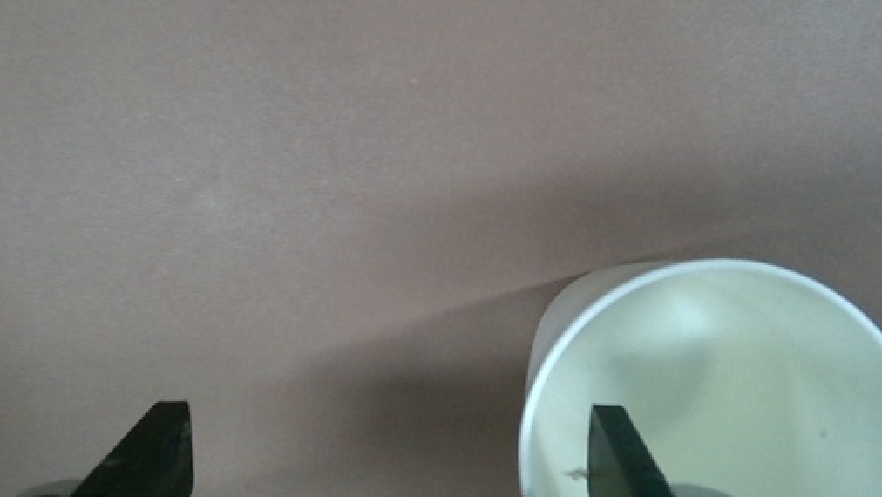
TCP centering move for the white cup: 10.3 centimetres to the right; 0.3 centimetres up
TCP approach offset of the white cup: 2.3 centimetres
